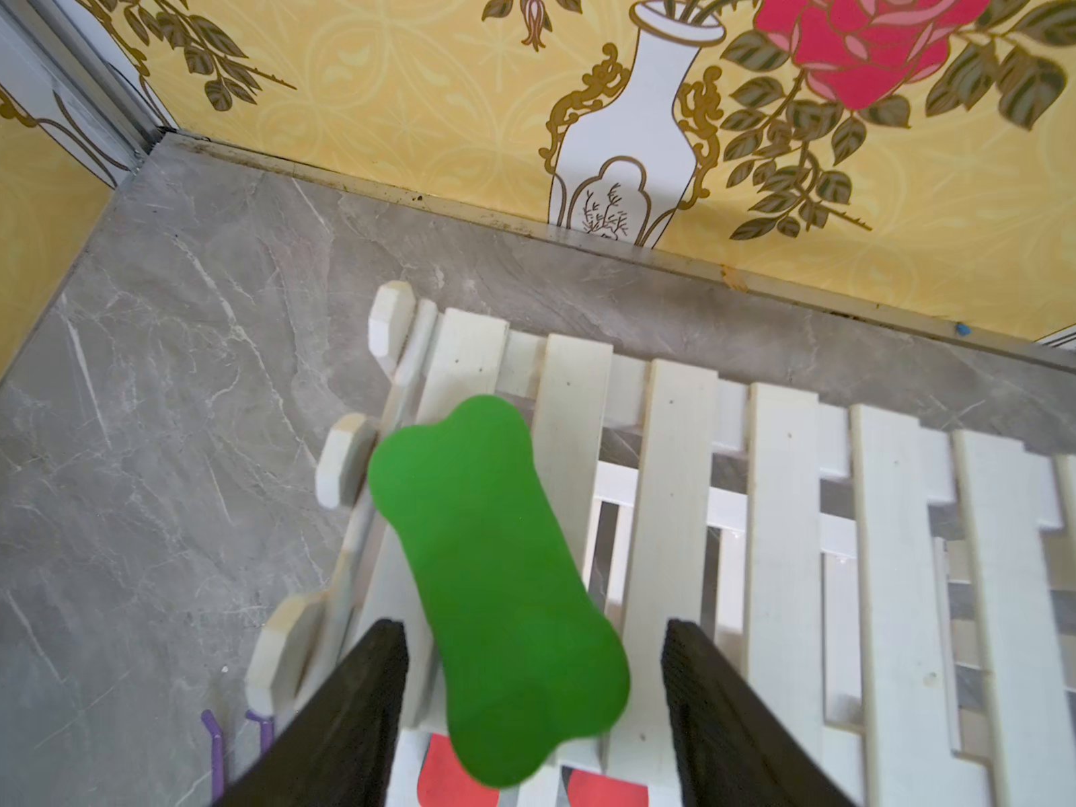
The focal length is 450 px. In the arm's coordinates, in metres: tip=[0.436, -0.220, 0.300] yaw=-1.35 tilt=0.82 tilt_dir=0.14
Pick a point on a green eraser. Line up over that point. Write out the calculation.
Green eraser: at (479, 559)
Where the gripper would land: (527, 645)
Offset right in the picture ≈ -0.011 m
Offset up in the picture ≈ 0.017 m
Picture right, in the arm's axes = (cos(yaw), sin(yaw)) = (cos(-1.35), sin(-1.35)) = (0.219, -0.976)
Picture up, in the arm's axes = (-sin(yaw), cos(yaw)) = (0.976, 0.219)
Move = offset right · picture right + offset up · picture up = -0.011 · (0.219, -0.976) + 0.017 · (0.976, 0.219) = (0.014, 0.014) m
New position = tip + move = (0.436, -0.220) + (0.014, 0.014) = (0.450, -0.206) m
Distance to move = √(0.014² + 0.014²) = 0.01980 m
Lined up to begin with (within 0.02 m)? 0.01980 < 0.02, so yes
